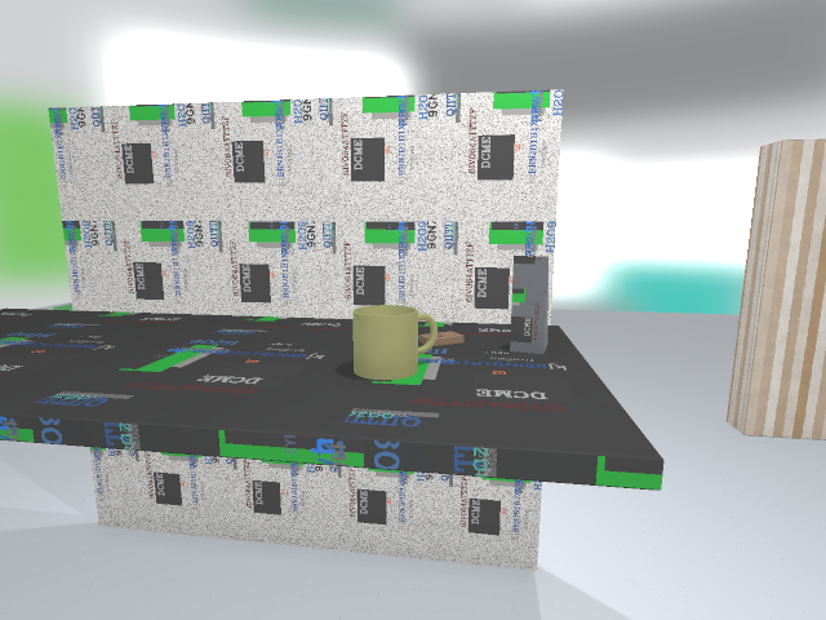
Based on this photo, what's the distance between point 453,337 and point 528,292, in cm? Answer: 14.1
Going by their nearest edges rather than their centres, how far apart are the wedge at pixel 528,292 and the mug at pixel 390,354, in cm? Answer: 12.7
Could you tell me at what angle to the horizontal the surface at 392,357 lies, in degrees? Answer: 90
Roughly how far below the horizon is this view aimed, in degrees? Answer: 10
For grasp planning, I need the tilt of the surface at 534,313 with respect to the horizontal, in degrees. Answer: 90
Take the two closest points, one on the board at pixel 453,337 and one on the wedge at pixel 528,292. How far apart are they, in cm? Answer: 7.8
